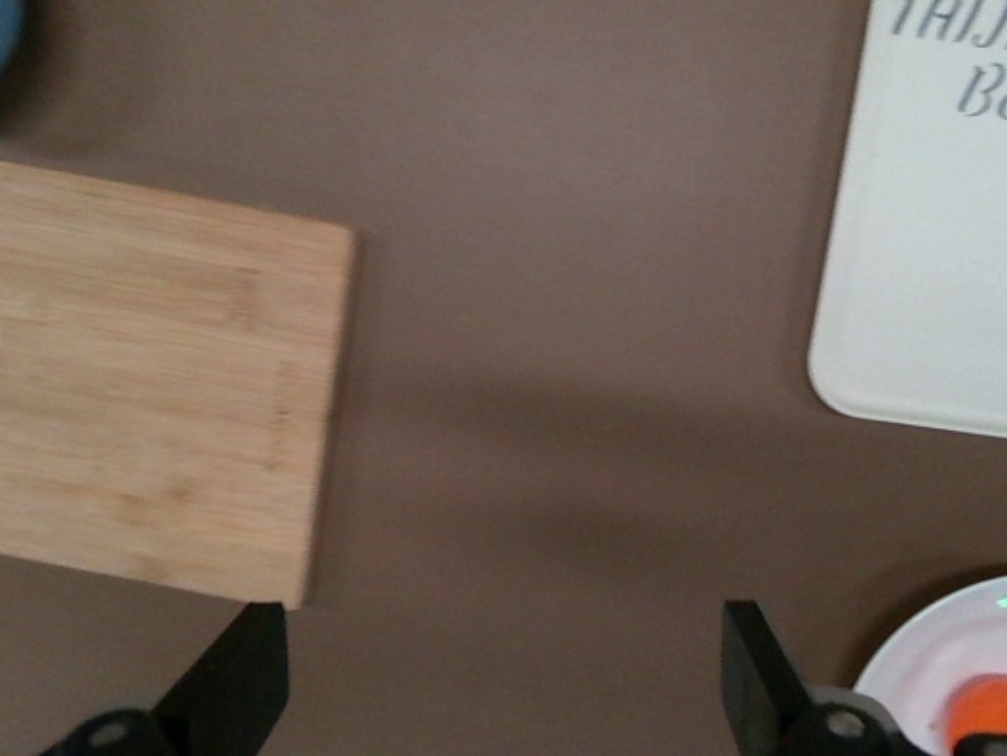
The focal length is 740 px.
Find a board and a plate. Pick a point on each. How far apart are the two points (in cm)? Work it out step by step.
Board: at (147, 338), depth ≈ 43.0 cm
Plate: at (988, 301), depth ≈ 42.0 cm
Difference across the image ≈ 48.8 cm
Depth difference = 43.0 - 42.0 = 1.0 cm
Straight-line distance = sqrt(difference across the image^2 + depth difference^2) = sqrt(48.8^2 + 1.0^2) = 48.8 cm
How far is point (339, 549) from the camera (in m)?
0.45
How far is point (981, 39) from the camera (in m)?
0.41
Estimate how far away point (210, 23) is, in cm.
41.9
